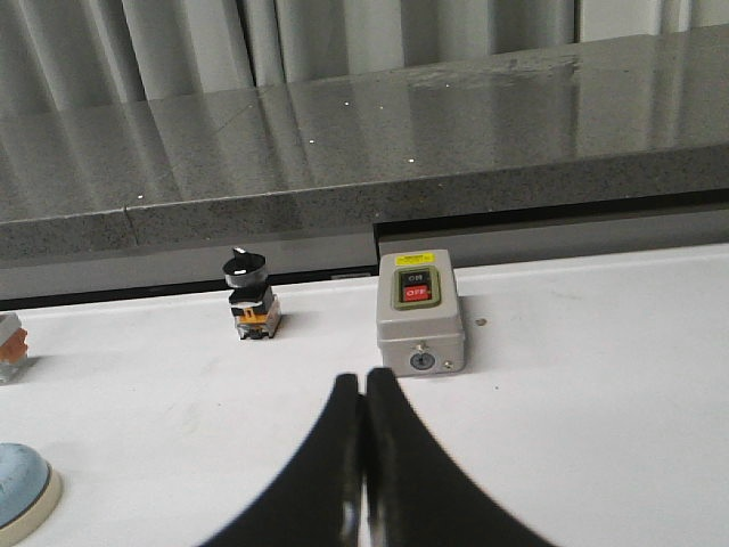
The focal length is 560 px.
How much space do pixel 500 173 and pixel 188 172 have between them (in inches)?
12.73

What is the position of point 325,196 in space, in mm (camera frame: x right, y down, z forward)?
(-31, -56, 489)

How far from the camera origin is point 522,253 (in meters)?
0.513

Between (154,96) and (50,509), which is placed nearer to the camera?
(50,509)

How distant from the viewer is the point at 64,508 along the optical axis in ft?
1.098

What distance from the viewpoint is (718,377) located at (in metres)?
0.353

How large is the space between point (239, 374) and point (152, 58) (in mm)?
815

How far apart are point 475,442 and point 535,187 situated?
9.04 inches

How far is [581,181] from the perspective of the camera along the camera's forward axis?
0.464 metres

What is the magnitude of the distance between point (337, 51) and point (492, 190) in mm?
678

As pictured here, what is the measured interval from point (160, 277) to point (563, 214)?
384 mm

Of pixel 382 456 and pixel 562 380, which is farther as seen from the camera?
pixel 562 380

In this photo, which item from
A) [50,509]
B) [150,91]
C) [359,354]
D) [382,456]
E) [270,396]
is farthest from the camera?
[150,91]

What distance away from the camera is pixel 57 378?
45.5 centimetres

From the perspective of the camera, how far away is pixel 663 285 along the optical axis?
450 mm

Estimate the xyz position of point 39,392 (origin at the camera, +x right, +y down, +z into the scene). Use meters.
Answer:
(-0.251, 0.103, 0.442)

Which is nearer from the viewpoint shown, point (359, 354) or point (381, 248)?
point (359, 354)

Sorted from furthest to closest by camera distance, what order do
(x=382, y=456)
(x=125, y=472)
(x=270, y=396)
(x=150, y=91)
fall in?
(x=150, y=91)
(x=270, y=396)
(x=125, y=472)
(x=382, y=456)

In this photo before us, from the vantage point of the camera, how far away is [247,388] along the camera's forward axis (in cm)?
41.1

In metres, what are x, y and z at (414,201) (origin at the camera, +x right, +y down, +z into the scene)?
(0.046, -0.051, 0.484)

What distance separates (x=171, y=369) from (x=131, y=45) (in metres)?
0.814

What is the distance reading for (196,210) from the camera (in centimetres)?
50.3

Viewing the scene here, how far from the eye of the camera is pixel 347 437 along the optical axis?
8.5 centimetres
